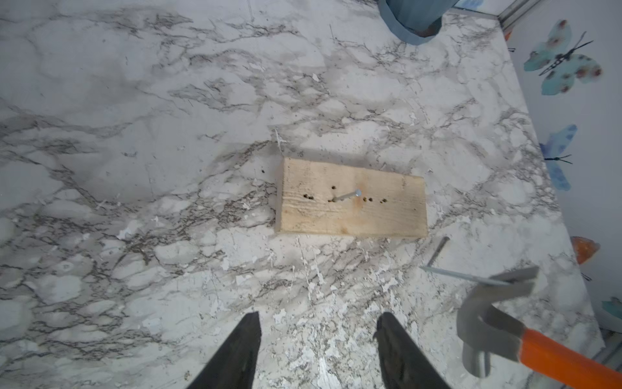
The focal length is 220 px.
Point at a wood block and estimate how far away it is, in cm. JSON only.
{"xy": [359, 216], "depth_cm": 26.5}
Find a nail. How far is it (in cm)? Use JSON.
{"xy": [357, 192], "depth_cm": 26.9}
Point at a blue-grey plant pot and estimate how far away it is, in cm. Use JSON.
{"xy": [409, 33], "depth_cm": 37.3}
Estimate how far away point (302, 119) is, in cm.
30.5
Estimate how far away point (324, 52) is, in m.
0.33
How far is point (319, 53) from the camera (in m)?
0.33
